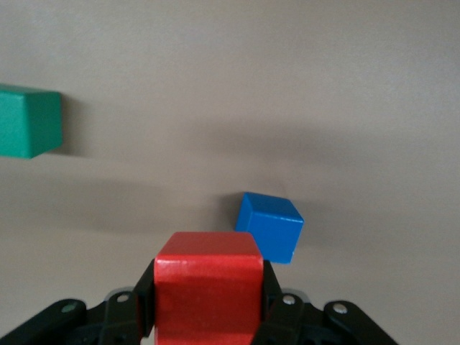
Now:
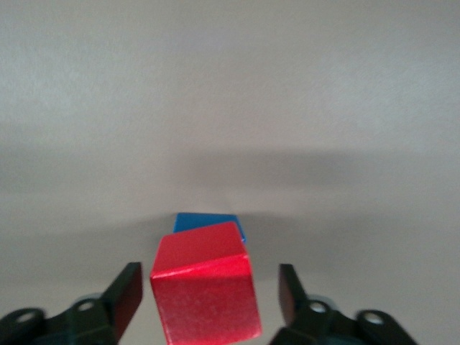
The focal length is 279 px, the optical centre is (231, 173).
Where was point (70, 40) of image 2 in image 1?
[182, 41]
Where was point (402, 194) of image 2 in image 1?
[422, 197]
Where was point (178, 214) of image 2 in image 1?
[244, 193]
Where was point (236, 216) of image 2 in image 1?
[289, 201]
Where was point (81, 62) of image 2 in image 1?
[188, 60]
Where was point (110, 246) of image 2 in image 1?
[187, 211]
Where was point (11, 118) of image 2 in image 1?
[125, 100]
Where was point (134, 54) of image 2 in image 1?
[232, 58]
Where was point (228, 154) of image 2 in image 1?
[292, 150]
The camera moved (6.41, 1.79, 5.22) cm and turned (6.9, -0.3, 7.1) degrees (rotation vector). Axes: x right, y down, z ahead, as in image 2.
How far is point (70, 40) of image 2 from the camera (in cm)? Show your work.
Match in image 1: (182, 41)
Lens distortion: small
With the camera's turn undone = (182, 41) rotated by (-6.9, 0.3, -7.1) degrees = (173, 87)
Shift in x = 173 - 70 = 103 px
Pixels from centre = 173 - 231 = -58 px
Depth = (focal length * move right - pixels from centre * move ahead) / shift = (279 * 6.41 - (-58) * 5.22) / 103 = (1788.39 - (-302.76)) / 103 = 2091.15 / 103 = 20.3 cm
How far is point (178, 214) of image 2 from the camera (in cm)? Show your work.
Match in image 1: (244, 193)
Lens distortion: small
With the camera's turn undone = (244, 193) rotated by (-6.9, 0.3, -7.1) degrees = (250, 225)
Shift in x = 250 - 178 = 72 px
Pixels from centre = 250 - 231 = 19 px
Depth = (focal length * move right - pixels from centre * move ahead) / shift = (279 * 6.41 - 19 * 5.22) / 72 = (1788.39 - 99.18) / 72 = 1689.21 / 72 = 23.5 cm
